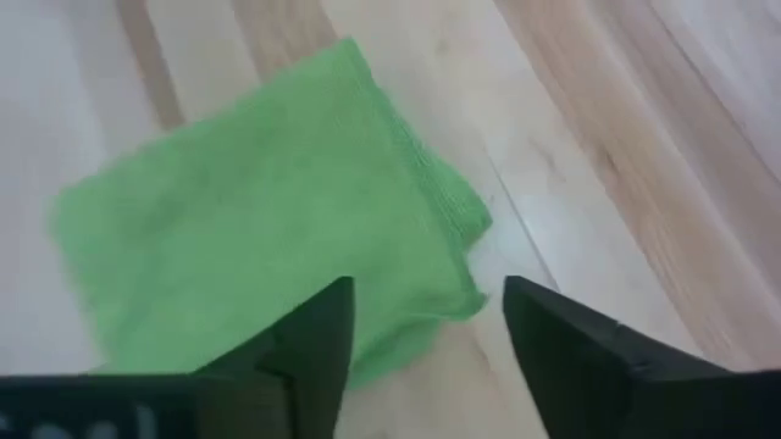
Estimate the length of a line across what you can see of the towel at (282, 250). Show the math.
Physical size ≈ 18.0 cm
Edges: (101, 347), (445, 164)
Size in the image = √((445 − 101)² + (347 − 164)²) = 390 px
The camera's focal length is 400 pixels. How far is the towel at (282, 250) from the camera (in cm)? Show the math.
Depth = focal length × physical size ÷ size in the image = 400 × 18.0 ÷ 390 = 18.5 cm
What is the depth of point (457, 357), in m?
0.180
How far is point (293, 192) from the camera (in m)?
0.196
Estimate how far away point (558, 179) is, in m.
0.198
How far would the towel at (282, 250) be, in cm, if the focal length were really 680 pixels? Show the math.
Depth = focal length × physical size ÷ size in the image = 680 × 18.0 ÷ 390 = 31.4 cm
